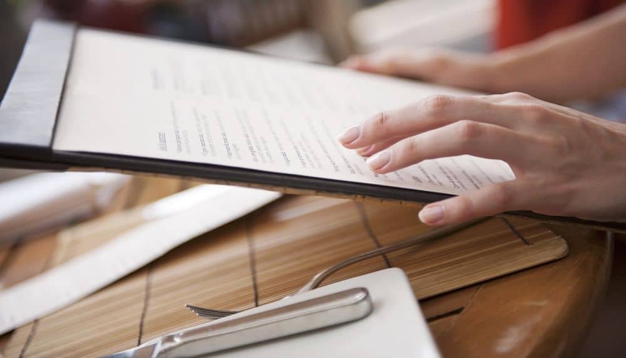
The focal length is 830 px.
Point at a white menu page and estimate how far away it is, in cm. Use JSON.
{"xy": [241, 113], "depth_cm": 47.8}
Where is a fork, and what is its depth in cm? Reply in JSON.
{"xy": [352, 260], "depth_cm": 44.3}
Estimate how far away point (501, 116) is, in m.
0.425
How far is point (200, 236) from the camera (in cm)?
53.1
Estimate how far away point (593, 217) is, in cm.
42.6
